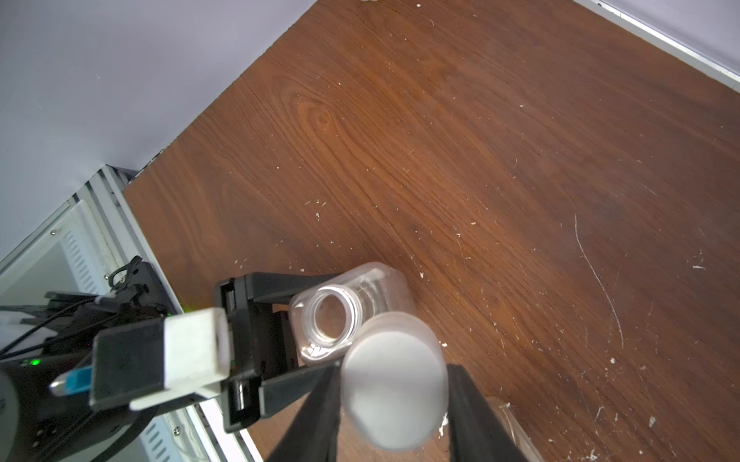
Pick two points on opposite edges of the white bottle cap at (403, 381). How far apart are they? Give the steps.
True size ≈ 3.6 cm
Edge pixels: (342, 381), (447, 381)
Apparent size = 447 − 342 = 105 px
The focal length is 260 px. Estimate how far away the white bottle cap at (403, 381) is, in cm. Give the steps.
Depth = focal length × true size / apparent size = 260 × 3.6 / 105 = 8.9 cm
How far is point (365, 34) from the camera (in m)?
0.43
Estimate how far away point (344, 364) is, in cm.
9.0
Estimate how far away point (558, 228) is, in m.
0.32
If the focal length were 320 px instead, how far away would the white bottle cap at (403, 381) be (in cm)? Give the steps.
Depth = focal length × true size / apparent size = 320 × 3.6 / 105 = 11.0 cm
